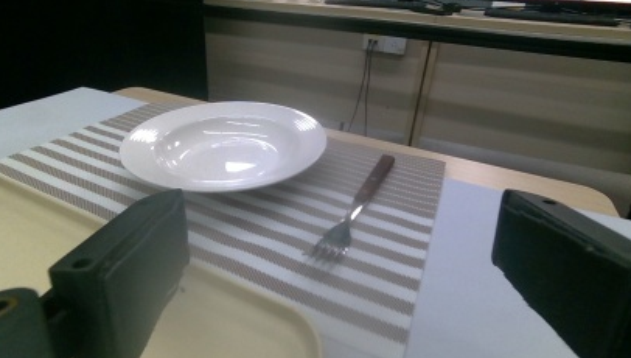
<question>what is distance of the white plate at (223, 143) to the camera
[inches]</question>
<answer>About 15.9 inches.</answer>
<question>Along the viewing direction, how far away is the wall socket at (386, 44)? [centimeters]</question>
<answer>About 134.5 centimeters.</answer>
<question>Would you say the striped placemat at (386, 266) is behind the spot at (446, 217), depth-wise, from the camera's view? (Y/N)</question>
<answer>N.</answer>
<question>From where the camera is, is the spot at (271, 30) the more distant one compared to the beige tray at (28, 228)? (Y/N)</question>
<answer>Y.</answer>
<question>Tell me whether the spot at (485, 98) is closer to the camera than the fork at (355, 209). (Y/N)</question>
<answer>N.</answer>
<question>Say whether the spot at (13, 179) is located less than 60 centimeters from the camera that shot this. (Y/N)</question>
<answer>Y.</answer>
